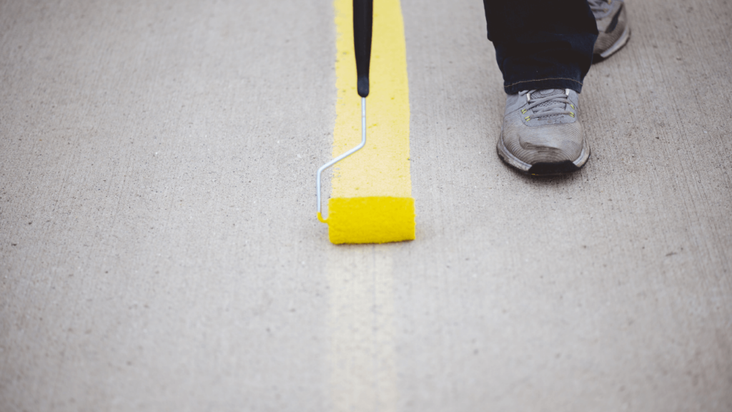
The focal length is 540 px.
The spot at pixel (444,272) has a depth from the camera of 24.0 in.
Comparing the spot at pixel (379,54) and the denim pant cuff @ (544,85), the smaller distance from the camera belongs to the denim pant cuff @ (544,85).
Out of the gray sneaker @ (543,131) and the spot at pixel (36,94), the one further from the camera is the spot at pixel (36,94).
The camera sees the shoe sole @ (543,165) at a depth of 26.9 in.
